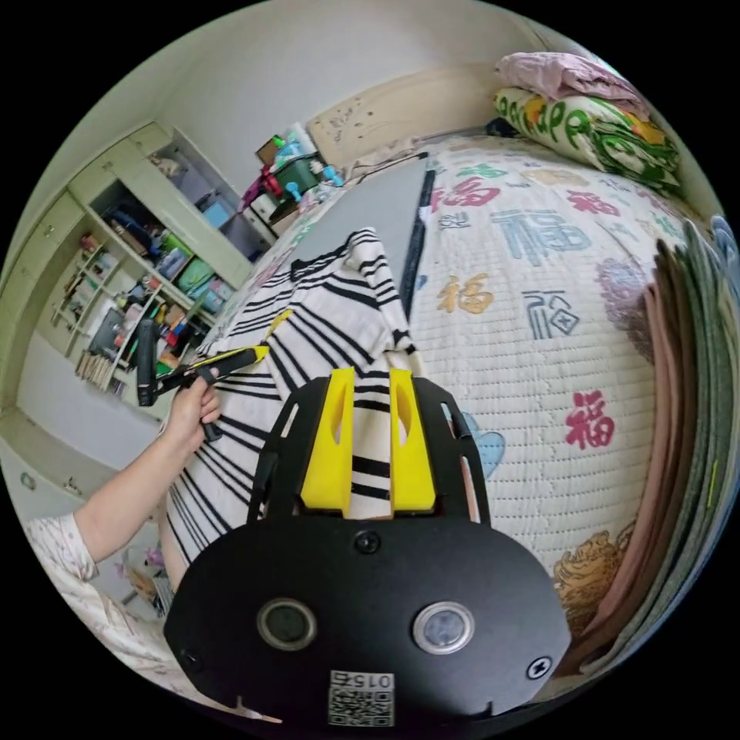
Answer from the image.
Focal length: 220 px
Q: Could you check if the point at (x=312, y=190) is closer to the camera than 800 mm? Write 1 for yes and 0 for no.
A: 0
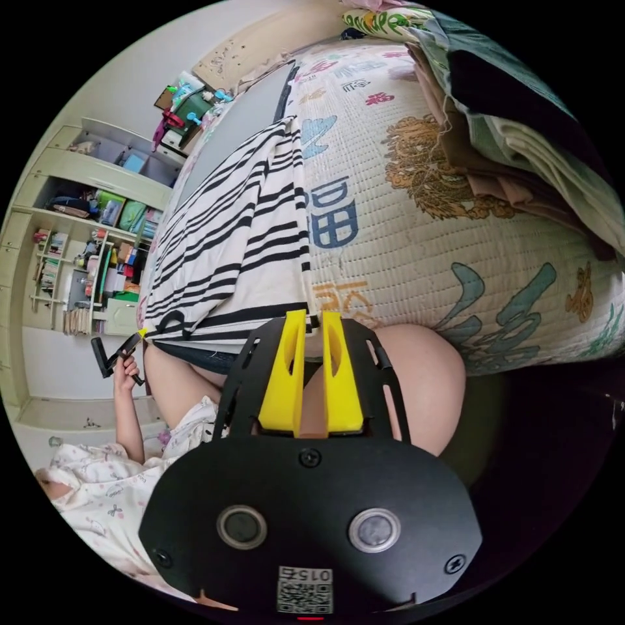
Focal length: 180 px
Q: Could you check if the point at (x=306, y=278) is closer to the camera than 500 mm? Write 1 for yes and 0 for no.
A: 1
